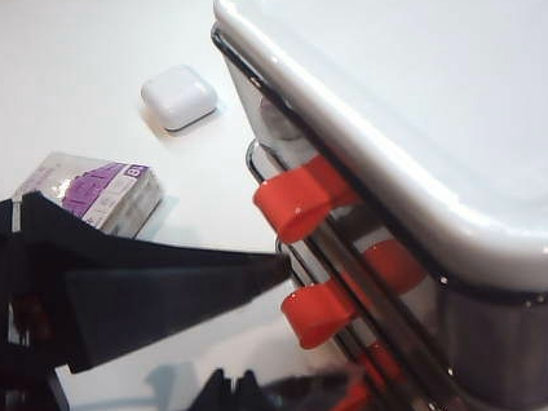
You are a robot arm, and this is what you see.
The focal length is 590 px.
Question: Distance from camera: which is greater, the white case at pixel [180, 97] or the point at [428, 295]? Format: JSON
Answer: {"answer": "white case at pixel [180, 97]"}

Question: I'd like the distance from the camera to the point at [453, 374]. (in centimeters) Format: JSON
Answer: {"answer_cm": 12.4}

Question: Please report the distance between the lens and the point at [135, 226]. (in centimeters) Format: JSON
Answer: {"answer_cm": 33.2}

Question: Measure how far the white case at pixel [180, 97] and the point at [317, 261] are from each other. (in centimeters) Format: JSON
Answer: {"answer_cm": 23.3}

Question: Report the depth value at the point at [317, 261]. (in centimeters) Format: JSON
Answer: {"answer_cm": 18.6}

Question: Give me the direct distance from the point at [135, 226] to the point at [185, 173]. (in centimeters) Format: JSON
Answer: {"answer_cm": 5.1}

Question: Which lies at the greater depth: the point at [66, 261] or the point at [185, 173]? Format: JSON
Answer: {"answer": "point at [185, 173]"}

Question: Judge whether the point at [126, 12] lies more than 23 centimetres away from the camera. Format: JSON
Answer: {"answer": true}

